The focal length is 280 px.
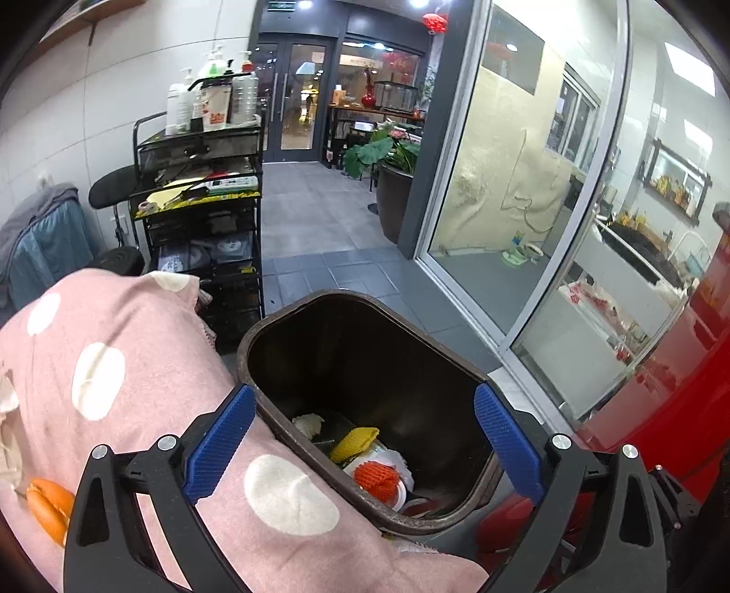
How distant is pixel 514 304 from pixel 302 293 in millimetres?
1176

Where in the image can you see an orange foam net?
(376, 477)

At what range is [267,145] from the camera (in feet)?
11.416

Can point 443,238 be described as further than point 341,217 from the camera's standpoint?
No

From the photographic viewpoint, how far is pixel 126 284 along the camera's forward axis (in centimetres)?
22.7

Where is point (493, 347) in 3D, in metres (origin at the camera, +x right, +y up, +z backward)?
(0.607, -0.195, -1.238)

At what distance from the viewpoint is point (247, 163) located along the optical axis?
2.016 ft

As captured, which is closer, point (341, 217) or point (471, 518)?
point (471, 518)

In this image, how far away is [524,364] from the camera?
1.109 m

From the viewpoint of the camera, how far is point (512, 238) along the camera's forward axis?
1972 millimetres

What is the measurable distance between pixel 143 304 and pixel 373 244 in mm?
1925

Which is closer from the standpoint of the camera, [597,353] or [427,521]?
[427,521]

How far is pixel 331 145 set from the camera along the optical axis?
363.3 centimetres

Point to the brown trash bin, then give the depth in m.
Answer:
[365,365], 0.435 m

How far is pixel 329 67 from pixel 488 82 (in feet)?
10.337

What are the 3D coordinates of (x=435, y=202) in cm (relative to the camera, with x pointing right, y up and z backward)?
(38.8, 58.4, -147.3)

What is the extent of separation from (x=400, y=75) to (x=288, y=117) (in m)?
1.910

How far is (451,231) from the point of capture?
1.659 meters

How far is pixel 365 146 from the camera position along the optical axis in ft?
5.869

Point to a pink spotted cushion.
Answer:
(136, 374)
